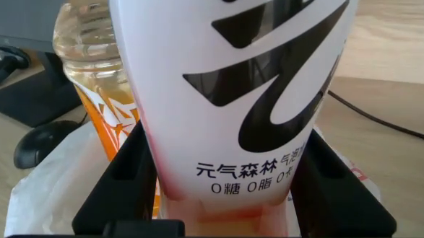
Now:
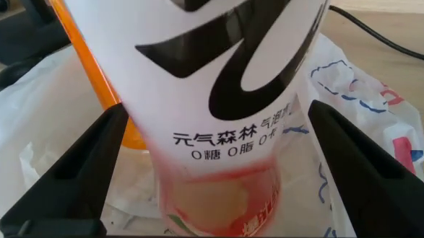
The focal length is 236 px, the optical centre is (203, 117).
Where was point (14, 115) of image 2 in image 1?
[47, 198]
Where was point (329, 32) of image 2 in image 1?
hidden
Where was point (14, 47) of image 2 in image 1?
[34, 108]
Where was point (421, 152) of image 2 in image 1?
hidden
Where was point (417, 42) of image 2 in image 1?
[387, 110]
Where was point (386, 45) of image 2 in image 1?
[360, 113]
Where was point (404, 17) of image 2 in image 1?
[376, 84]
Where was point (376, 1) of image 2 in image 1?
[352, 69]
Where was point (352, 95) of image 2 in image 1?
hidden
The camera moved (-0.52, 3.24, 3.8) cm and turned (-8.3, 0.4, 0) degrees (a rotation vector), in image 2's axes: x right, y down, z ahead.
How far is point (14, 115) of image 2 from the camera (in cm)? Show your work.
Match in image 1: (47, 198)
Lens distortion: small
Without the rotation = (47, 198) rotated by (8.3, -0.4, 0) degrees = (51, 162)
Shift in y = 162 − 115 = 47 px
Pixels from centre = 162 − 117 = 45 px
Depth = (focal length × move down − pixels from centre × move ahead) ÷ shift = (236 × 3.24 − 45 × 3.8) ÷ 47 = (764.64 − 171) ÷ 47 = 593.64 ÷ 47 = 12.6 cm
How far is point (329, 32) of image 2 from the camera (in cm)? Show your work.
Match in image 1: hidden, so can't triangulate
Depth ≈ 30.6 cm
